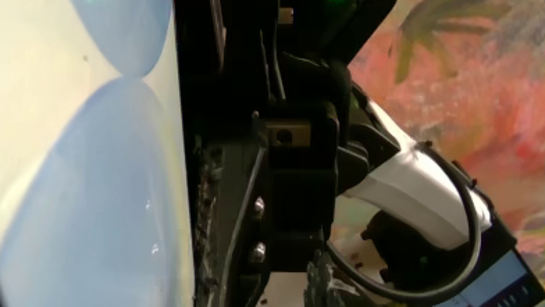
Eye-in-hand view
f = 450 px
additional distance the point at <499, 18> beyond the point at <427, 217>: 65 cm
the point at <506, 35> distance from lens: 107 cm
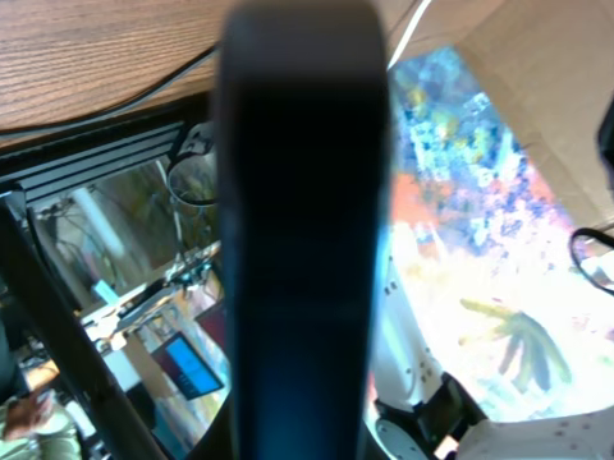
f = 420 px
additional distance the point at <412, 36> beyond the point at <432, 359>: 12 cm
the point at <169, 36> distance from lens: 26 cm
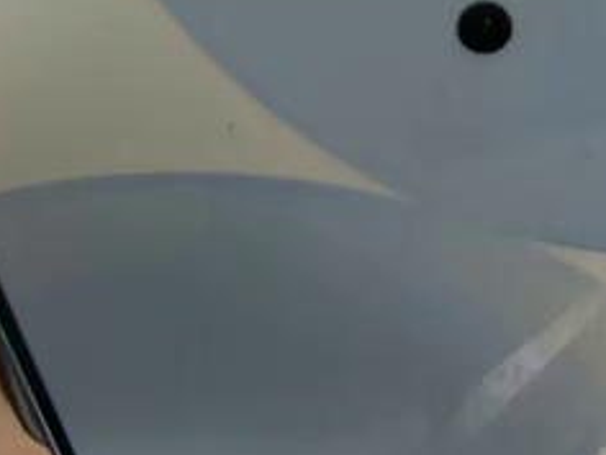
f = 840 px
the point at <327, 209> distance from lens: 6 cm
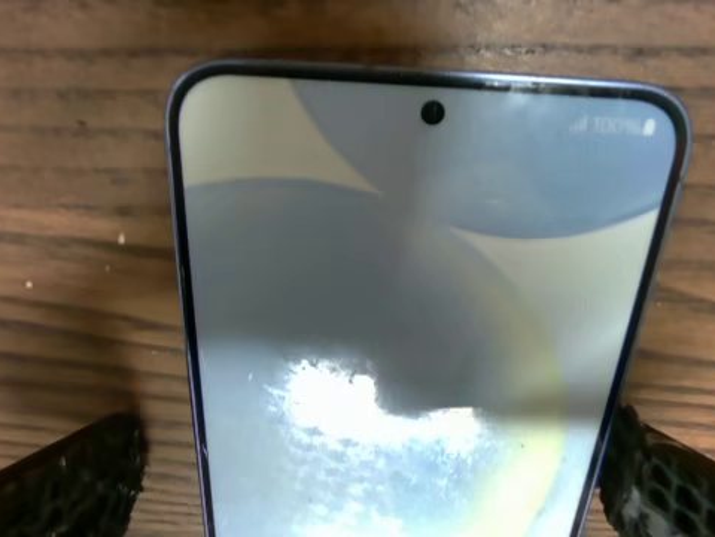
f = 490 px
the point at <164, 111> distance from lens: 8 cm
